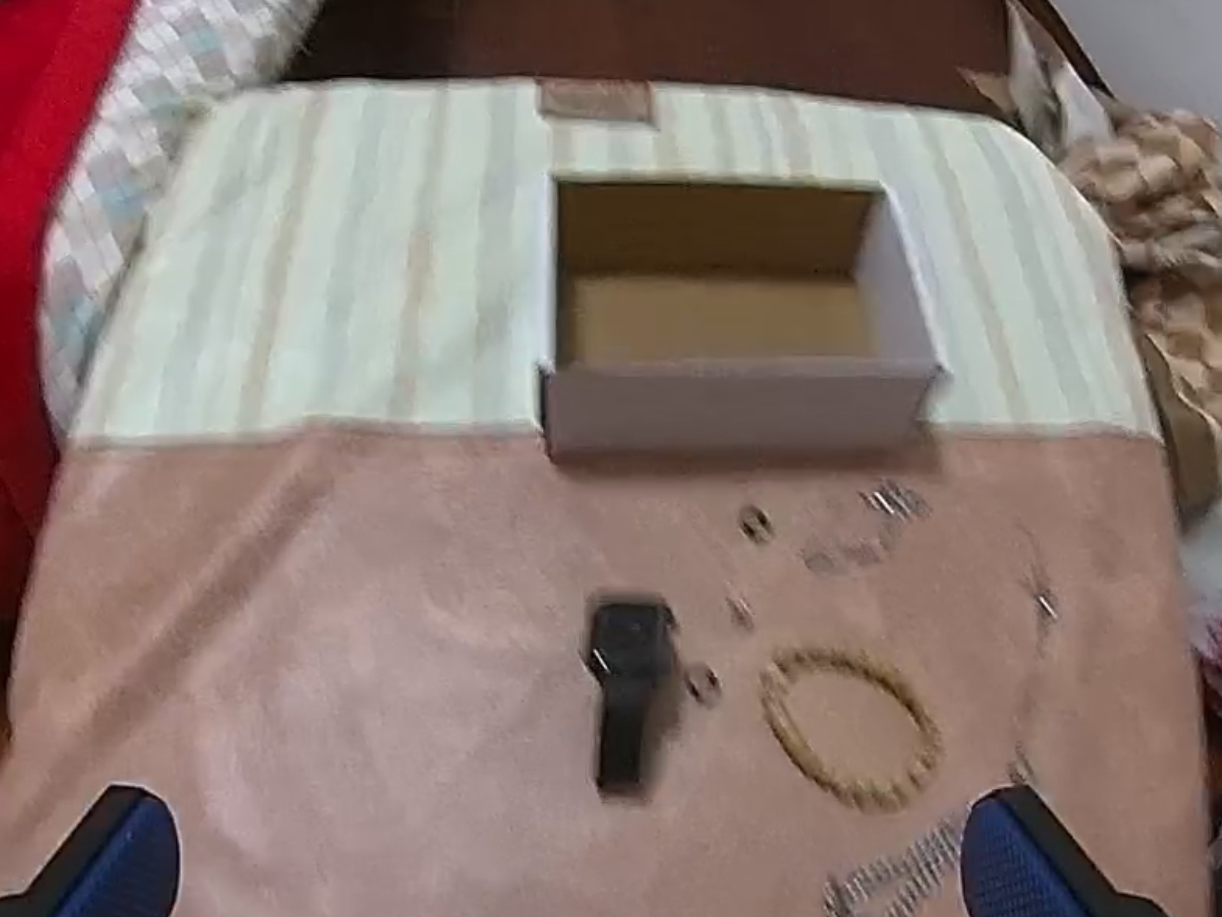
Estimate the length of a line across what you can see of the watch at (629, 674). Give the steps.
Actual size ~ 8.1 cm
Endpoints: (629, 597), (629, 793)
Apparent size = 793 - 597 = 196 px
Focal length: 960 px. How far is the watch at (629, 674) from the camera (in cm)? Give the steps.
Depth = focal length * actual size / apparent size = 960 * 8.1 / 196 = 39.7 cm
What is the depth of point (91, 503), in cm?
44.8
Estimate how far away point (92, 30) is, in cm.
57.3
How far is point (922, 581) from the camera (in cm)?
43.2
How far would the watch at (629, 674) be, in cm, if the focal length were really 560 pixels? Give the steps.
Depth = focal length * actual size / apparent size = 560 * 8.1 / 196 = 23.1 cm
